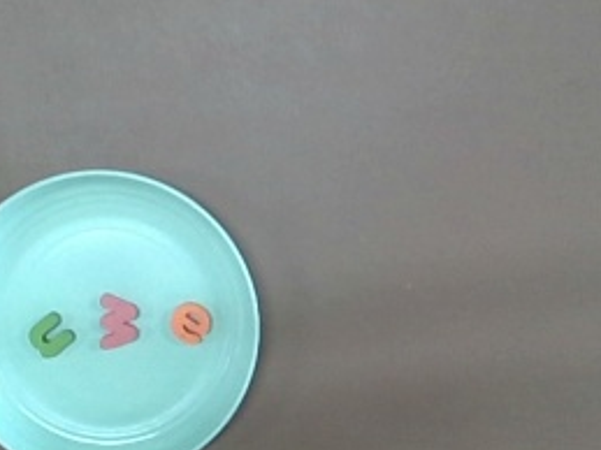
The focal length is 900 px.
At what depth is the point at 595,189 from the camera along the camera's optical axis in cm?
58.4

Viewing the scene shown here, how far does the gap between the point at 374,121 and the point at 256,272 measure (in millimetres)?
124

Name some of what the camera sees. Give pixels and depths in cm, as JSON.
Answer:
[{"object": "green plate", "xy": [103, 414], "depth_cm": 58.4}]

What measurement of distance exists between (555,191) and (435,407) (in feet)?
0.531

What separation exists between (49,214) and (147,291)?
7.9cm

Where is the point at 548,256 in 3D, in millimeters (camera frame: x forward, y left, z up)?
(587, -162, -20)

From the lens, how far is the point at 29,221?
57.0 cm

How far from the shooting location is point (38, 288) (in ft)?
1.898

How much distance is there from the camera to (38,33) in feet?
1.873

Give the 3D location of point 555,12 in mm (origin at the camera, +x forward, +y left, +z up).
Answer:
(574, -163, 136)

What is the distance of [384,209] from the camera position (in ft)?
1.913

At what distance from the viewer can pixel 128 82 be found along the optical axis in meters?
0.574

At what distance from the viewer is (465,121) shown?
579mm

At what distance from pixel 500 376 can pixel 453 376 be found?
0.101 feet

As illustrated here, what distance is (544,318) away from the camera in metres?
0.591
